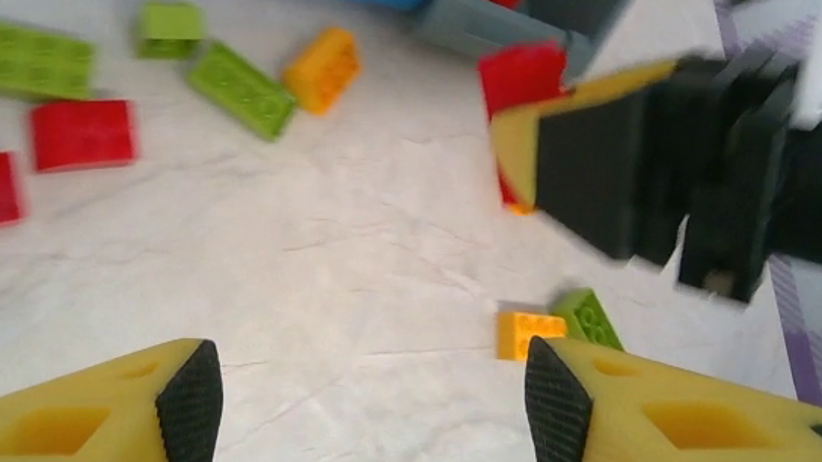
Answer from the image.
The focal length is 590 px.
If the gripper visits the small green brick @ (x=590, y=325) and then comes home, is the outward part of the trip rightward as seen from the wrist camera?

Yes

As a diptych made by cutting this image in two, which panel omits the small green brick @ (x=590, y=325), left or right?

Left

